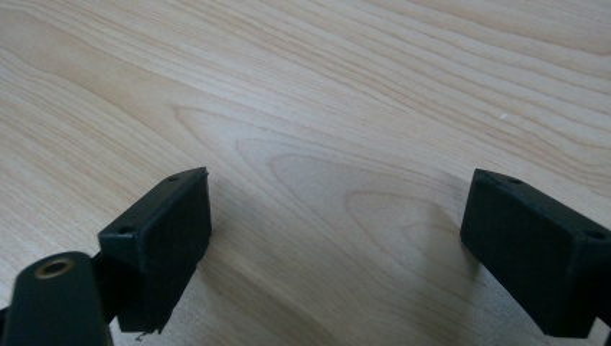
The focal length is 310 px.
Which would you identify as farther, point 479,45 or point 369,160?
point 479,45

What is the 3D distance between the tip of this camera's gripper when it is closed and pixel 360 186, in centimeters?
1.1

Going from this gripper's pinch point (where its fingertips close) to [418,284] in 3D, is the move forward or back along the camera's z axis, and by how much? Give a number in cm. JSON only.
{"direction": "back", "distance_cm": 1.8}

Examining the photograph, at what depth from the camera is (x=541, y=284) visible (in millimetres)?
65

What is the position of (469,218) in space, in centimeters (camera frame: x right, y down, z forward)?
(4.8, 1.3, 9.1)

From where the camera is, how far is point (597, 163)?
11.4cm

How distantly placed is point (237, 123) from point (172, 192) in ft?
0.180

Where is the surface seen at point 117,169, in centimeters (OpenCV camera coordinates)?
(-6.8, -0.1, 11.3)

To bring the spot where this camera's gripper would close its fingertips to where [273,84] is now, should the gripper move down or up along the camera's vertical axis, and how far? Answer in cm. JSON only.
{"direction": "up", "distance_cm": 4.4}

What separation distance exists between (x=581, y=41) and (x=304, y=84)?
0.130 metres

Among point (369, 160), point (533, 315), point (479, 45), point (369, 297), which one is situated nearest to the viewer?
point (533, 315)

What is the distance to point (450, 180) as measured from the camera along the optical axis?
0.111m

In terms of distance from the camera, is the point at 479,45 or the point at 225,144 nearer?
the point at 225,144

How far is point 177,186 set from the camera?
77mm

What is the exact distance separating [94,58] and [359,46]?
0.392 ft

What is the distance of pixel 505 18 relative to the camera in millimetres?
151

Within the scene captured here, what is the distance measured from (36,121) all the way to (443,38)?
17.7 centimetres

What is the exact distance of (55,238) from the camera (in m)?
0.101

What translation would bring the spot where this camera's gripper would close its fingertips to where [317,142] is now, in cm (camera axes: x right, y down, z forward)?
(-0.4, -1.8, 0.6)

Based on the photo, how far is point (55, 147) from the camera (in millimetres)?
117

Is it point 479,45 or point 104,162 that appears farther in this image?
point 479,45

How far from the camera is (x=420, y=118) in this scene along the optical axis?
123 mm

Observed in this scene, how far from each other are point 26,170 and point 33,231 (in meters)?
0.025

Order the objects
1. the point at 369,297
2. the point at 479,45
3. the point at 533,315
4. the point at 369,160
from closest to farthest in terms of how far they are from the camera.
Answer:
the point at 533,315 → the point at 369,297 → the point at 369,160 → the point at 479,45

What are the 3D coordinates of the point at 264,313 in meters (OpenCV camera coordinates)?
(-0.012, 0.041, 0.091)

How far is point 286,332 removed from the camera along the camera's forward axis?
8.9 cm

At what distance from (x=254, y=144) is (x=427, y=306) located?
7.9cm
